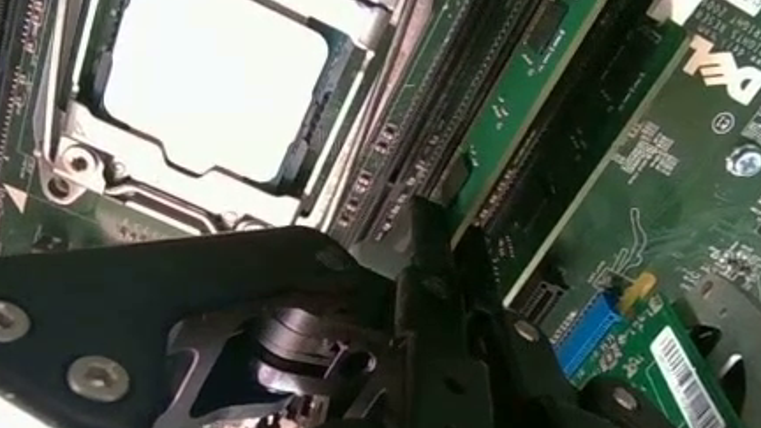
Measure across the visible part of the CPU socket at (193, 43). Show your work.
True size ≈ 7.5 cm
Edge pixels: (68, 23), (402, 78)
Apparent size = √((402 − 68)² + (78 − 23)²) = 338 px
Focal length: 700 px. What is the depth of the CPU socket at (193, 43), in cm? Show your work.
Depth = focal length × true size / apparent size = 700 × 7.5 / 338 = 15.5 cm
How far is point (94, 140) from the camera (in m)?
0.164
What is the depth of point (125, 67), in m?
0.156
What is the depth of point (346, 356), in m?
0.117
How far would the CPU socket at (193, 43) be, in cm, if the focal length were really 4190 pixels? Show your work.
Depth = focal length × true size / apparent size = 4190 × 7.5 / 338 = 93.0 cm
